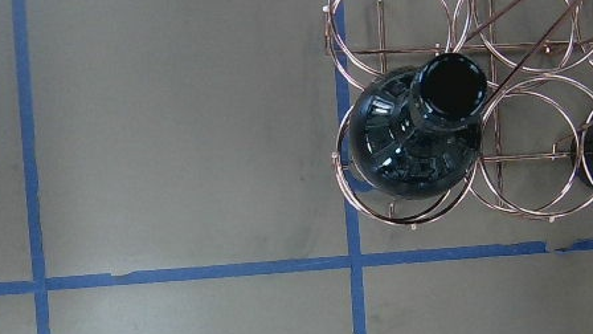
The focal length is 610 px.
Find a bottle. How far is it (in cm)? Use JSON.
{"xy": [412, 149], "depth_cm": 30.6}
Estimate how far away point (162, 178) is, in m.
0.47
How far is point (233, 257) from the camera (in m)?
0.48
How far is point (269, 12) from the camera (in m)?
0.47
